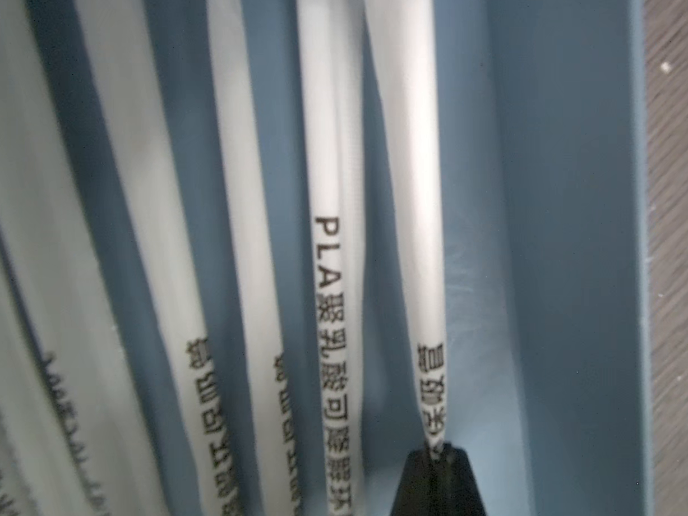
[request] I want to know how far the spot at pixel (141, 425) is from the camera.
[reply] 9.5 cm.
[request] Depth of the spot at pixel (204, 443) from the viewer?
[reply] 9.5 cm.
[request] the depth at the spot at pixel (361, 119)?
[reply] 8.0 cm.
[request] From the camera, how far is the spot at pixel (652, 0)?
[reply] 7.8 cm.
